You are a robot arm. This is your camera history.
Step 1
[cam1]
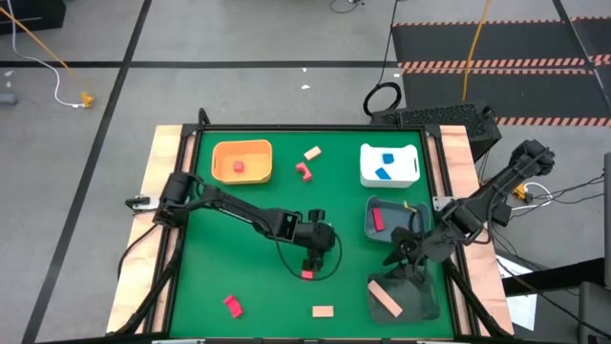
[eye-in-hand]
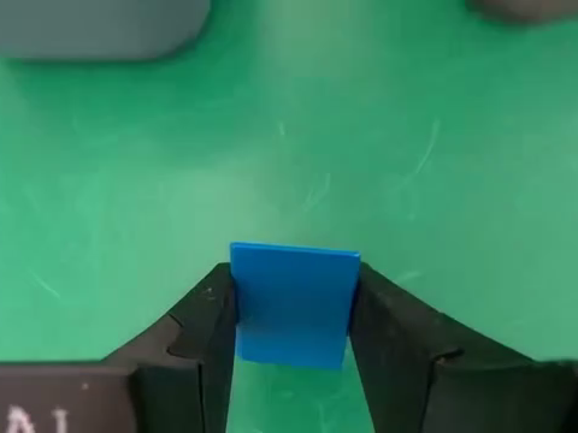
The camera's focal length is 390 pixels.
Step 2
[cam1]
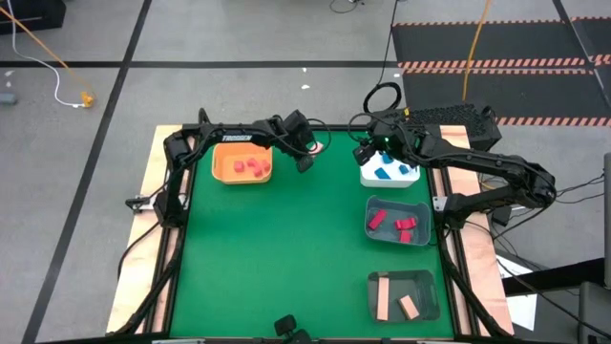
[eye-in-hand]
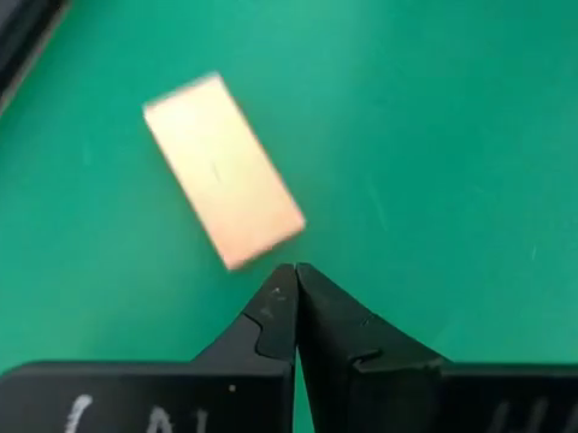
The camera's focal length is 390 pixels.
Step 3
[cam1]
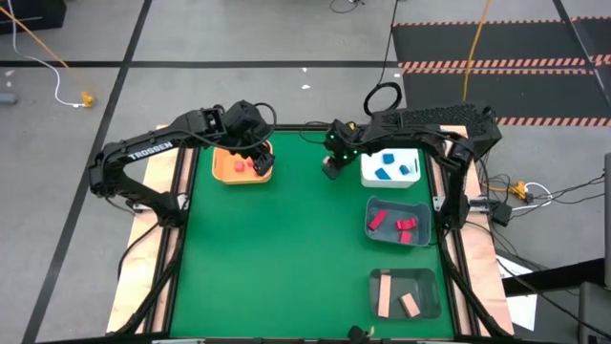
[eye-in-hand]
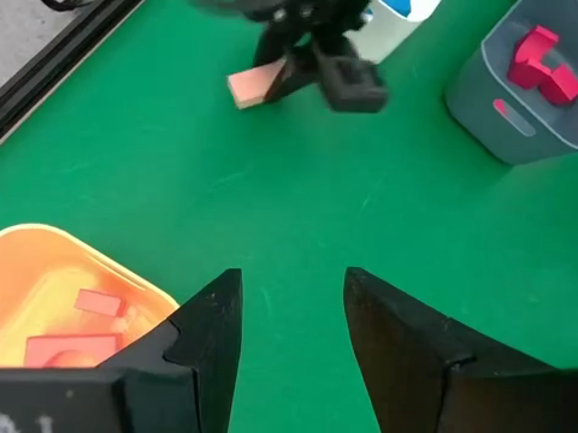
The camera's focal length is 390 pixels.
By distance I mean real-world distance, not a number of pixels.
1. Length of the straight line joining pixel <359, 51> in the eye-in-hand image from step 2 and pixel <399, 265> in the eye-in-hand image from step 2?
0.086 m
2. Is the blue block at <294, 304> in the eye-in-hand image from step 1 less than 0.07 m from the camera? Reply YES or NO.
NO
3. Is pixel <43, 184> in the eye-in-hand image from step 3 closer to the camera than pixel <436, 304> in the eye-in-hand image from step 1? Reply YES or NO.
NO
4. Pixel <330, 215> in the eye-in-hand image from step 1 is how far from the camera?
0.156 m
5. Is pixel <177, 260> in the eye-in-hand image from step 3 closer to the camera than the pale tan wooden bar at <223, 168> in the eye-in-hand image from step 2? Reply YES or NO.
NO
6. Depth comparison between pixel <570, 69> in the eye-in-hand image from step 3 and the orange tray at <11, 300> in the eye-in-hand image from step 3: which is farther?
pixel <570, 69> in the eye-in-hand image from step 3
